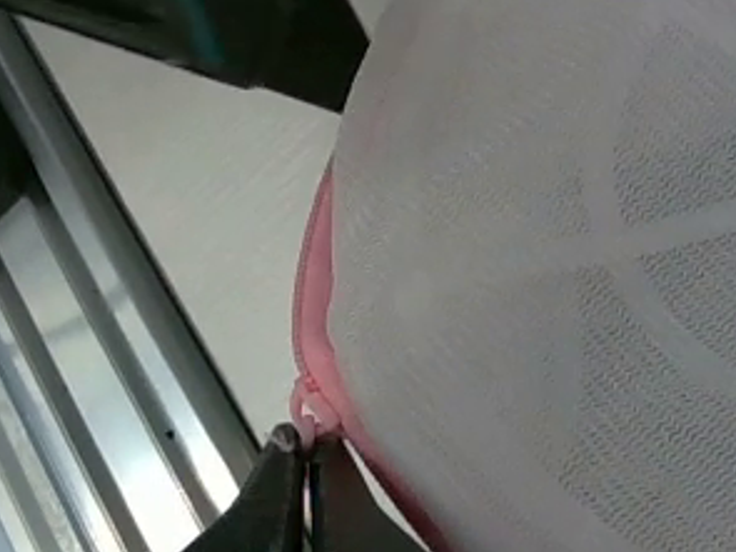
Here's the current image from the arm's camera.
Please tell me the depth of the spot at pixel (x=575, y=530) as seen from the camera. I need it in inches.
Answer: 5.4
What's the distance to the spot at pixel (x=300, y=525) from the camera position in inches?
Answer: 4.2
Could you work out the distance between the spot at pixel (x=358, y=488) and the spot at pixel (x=575, y=530) in inches?
Answer: 1.5
